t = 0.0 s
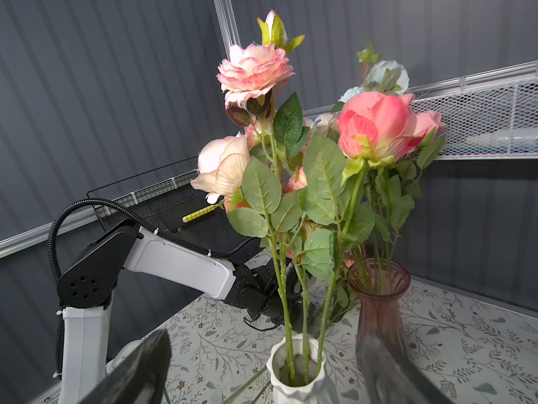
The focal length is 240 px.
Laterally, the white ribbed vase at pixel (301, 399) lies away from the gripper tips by 4 cm right.
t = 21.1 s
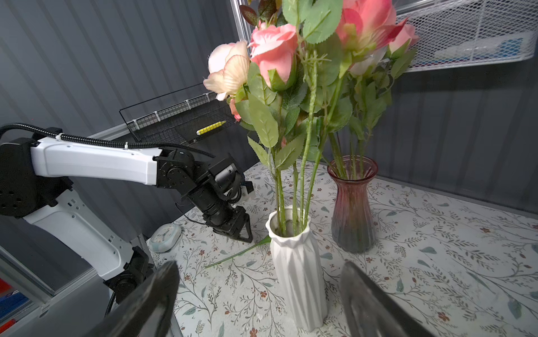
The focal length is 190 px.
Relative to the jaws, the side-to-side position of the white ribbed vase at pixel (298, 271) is 6 cm right.
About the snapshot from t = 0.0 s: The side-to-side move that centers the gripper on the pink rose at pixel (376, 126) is 10 cm right.
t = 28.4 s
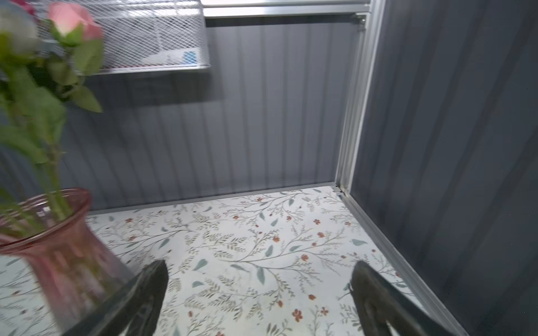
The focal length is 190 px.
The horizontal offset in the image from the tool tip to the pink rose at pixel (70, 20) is 26 cm left.
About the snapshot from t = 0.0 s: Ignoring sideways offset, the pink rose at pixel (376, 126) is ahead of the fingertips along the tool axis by 16 cm.
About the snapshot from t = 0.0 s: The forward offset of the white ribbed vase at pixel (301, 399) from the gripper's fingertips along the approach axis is 8 cm.
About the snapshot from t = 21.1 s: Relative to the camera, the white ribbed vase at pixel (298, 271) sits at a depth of 29 cm.
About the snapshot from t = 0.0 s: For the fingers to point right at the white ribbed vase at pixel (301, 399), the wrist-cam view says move down.
